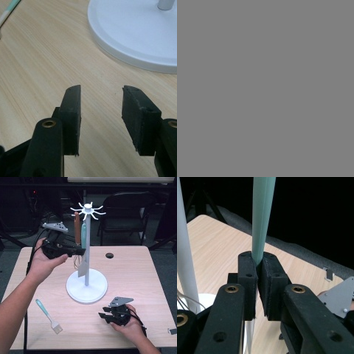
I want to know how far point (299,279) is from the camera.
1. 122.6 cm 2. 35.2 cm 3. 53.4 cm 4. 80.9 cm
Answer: 3
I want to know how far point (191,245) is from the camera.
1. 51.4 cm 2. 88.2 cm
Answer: 1
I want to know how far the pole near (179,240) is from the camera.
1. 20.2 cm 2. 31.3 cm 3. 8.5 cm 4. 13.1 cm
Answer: 4
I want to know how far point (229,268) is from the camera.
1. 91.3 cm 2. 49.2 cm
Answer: 2
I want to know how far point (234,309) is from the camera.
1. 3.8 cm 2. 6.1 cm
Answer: 2
